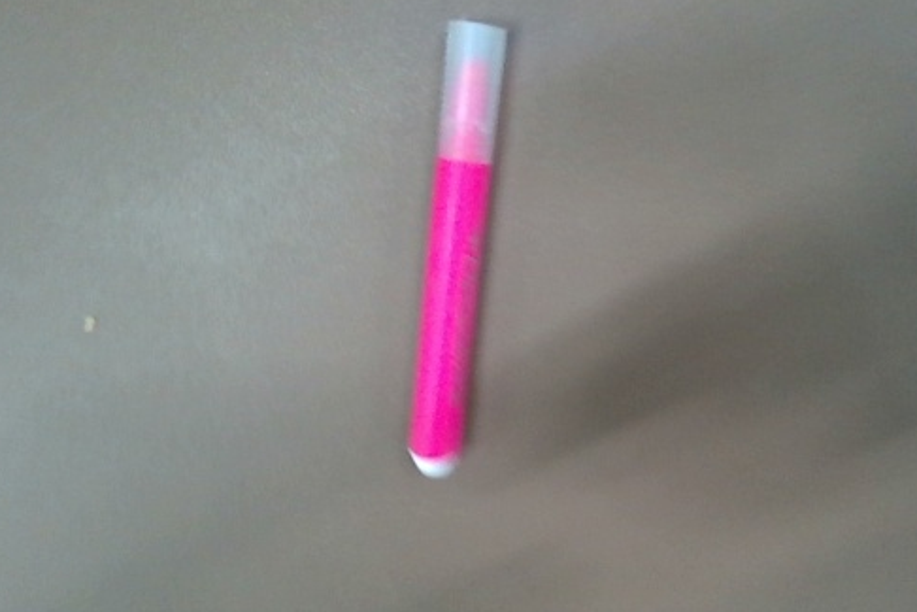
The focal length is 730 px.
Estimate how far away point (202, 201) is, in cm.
21.4
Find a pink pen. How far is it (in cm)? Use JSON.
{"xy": [474, 51], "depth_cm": 19.3}
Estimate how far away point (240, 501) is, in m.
0.248
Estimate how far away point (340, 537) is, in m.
0.252
